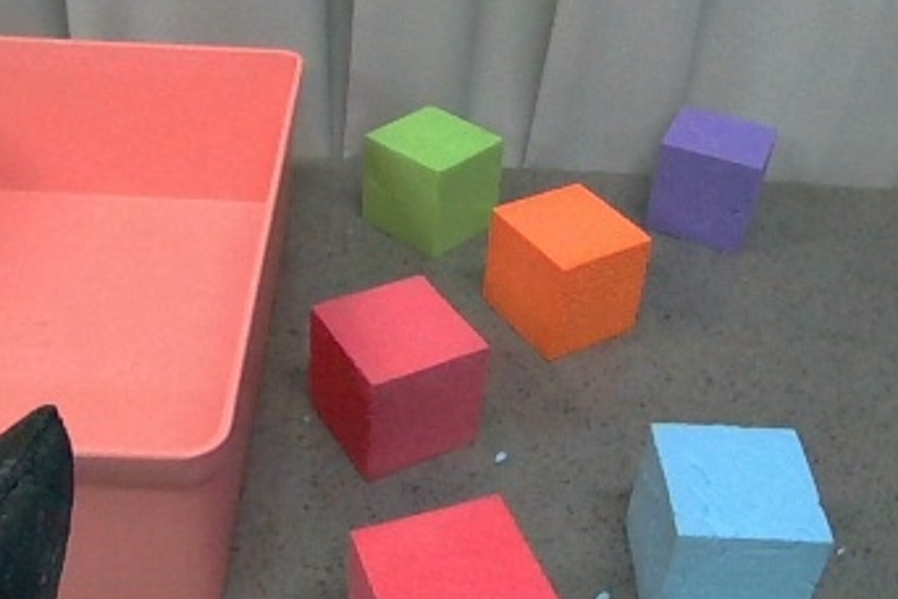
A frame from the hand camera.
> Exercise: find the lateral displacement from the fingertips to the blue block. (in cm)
right by 10.9
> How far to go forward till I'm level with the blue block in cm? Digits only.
20.6
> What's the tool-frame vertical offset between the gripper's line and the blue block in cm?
down by 21.2
